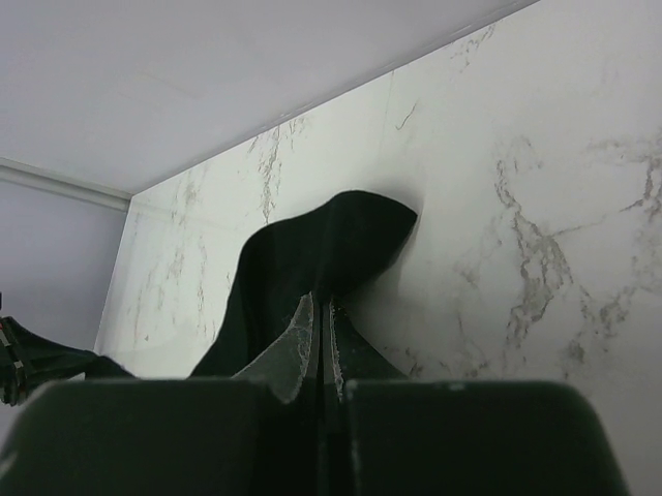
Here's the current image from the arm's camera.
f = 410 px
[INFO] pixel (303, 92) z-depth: 21.8 centimetres.
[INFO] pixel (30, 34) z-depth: 21.3 centimetres.
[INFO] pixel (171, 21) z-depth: 17.7 centimetres.
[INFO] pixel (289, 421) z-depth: 4.5 centimetres.
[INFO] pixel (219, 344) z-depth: 24.0 centimetres.
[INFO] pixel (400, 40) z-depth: 16.1 centimetres.
